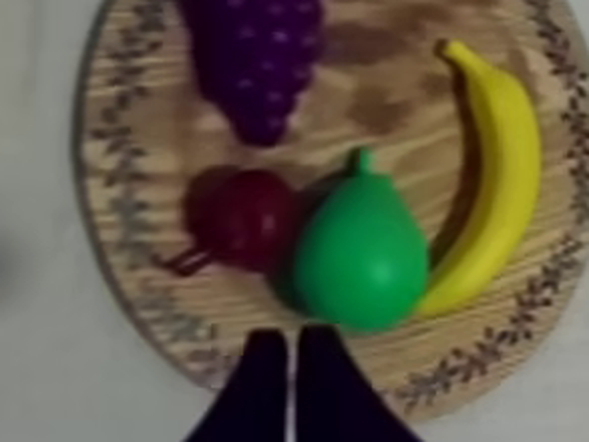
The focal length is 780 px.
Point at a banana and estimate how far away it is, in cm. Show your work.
Position in the image: (469, 266)
Edges: (473, 297), (494, 67)
Size in the image = √((494 - 473)² + (297 - 67)²) = 231 px
True size ≈ 13.2 cm
Distance = focal length × true size / size in the image = 780 × 13.2 / 231 = 44.6 cm
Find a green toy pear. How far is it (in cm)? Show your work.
Position in the image: (362, 256)
Edges: (313, 214), (424, 292)
Size in the image = √((424 - 313)² + (292 - 214)²) = 136 px
True size ≈ 6.8 cm
Distance = focal length × true size / size in the image = 780 × 6.8 / 136 = 39.0 cm
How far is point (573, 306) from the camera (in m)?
0.47
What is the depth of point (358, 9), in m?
0.44
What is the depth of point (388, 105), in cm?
43.9
